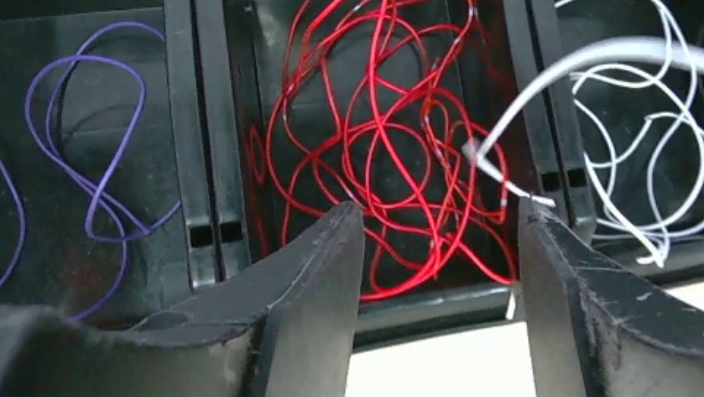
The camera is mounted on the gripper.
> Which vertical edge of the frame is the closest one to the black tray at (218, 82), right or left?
left
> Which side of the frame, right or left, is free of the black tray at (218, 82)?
right
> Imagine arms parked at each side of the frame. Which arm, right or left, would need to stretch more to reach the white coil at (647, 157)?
left
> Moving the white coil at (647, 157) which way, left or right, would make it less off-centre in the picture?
left
